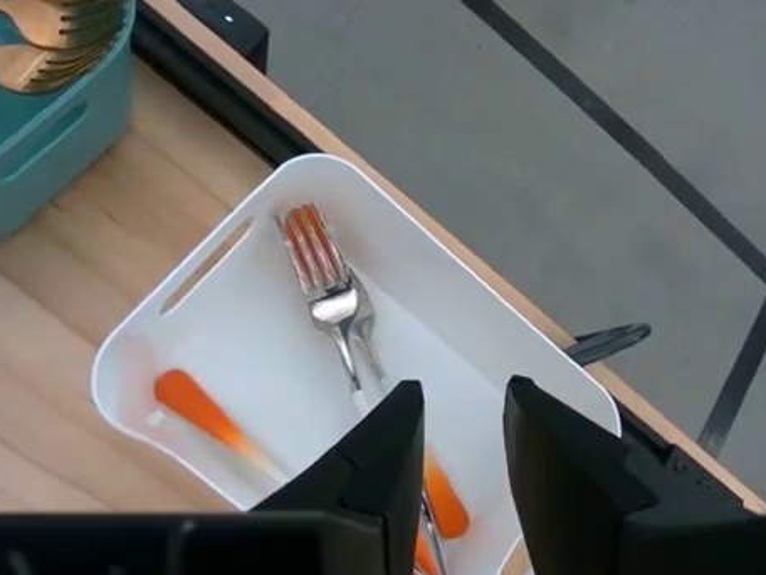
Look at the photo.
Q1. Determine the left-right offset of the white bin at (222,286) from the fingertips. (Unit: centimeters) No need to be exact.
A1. Left: 11 cm.

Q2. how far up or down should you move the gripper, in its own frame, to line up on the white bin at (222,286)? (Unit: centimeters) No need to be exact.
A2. Down: 3 cm.

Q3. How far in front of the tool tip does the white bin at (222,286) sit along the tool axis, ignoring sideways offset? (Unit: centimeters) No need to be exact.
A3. 17 cm.

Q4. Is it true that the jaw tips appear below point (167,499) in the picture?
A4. No.

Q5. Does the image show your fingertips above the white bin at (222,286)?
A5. No.

